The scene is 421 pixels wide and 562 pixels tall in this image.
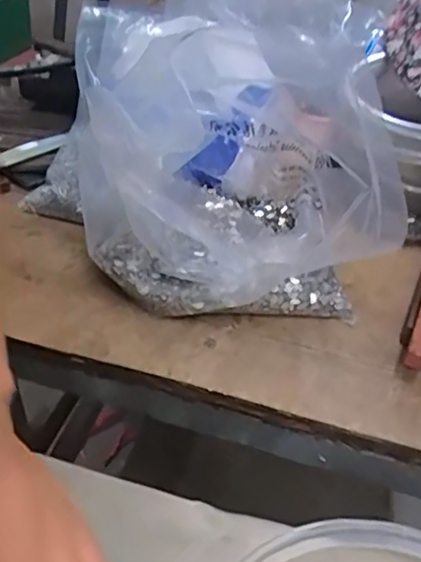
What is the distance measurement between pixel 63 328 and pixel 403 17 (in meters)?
0.344

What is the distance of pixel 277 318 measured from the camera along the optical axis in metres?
0.367

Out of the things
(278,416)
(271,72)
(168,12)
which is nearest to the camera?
(278,416)

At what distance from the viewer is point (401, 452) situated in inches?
12.25

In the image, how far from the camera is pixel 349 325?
0.372 m

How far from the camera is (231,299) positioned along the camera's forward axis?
0.351m

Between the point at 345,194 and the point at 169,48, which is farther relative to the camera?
the point at 169,48

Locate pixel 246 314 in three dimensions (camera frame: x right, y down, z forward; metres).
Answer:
(0.022, 0.021, 0.369)

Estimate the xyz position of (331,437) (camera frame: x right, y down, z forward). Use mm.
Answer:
(64, 83, 317)

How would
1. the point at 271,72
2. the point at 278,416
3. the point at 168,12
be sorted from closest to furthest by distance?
the point at 278,416, the point at 271,72, the point at 168,12

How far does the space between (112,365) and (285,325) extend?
0.110 m

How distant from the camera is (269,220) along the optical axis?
0.408 meters

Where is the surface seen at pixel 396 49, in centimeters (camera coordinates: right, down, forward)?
(13.8, -17.1, 42.9)

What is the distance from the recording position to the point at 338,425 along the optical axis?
1.023 feet

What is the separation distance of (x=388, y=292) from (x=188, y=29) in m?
0.233

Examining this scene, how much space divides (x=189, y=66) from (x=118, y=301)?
0.176 metres

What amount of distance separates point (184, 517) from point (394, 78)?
323 mm

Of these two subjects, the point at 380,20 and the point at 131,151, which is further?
the point at 380,20

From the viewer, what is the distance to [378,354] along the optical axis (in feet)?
1.187

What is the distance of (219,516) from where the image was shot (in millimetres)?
301

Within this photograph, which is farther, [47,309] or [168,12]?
[168,12]

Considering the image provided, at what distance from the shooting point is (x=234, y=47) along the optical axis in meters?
0.413

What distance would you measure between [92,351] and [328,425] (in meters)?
0.135
